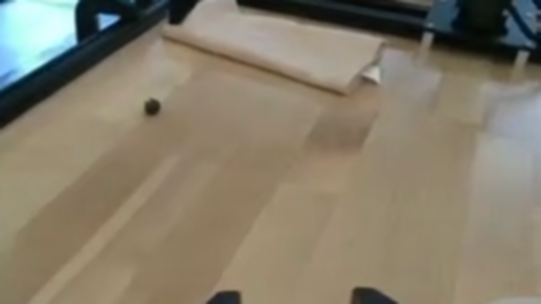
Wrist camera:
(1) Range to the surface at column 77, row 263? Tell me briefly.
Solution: Its depth is about 15.0 in.
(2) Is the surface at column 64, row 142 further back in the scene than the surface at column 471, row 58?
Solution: No
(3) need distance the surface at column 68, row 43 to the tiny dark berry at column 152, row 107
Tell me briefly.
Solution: Somewhere around 6.0 in.
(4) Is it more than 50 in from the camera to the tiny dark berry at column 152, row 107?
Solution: No
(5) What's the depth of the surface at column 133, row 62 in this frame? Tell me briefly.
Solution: About 26.0 in.
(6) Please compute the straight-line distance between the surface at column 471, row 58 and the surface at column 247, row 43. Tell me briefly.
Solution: Just about 10.7 in.
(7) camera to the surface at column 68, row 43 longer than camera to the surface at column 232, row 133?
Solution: Yes
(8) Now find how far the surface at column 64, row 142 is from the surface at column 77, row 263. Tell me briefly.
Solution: About 6.3 in, straight-line.
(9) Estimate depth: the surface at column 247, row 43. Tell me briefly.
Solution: Somewhere near 27.4 in.
